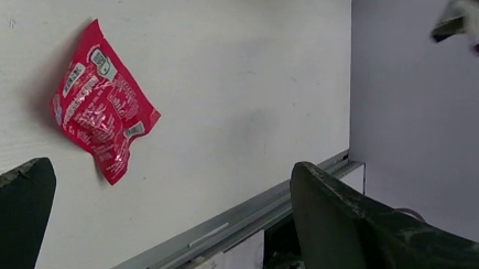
> Is the gripper going to be short of the pink-red packet even after moving 7.1 cm in the direction it points?
1. Yes
2. No
1
> By how much, and which way, is the pink-red packet off to the side of the gripper?
1. 6.0 cm left
2. 6.0 cm right
1
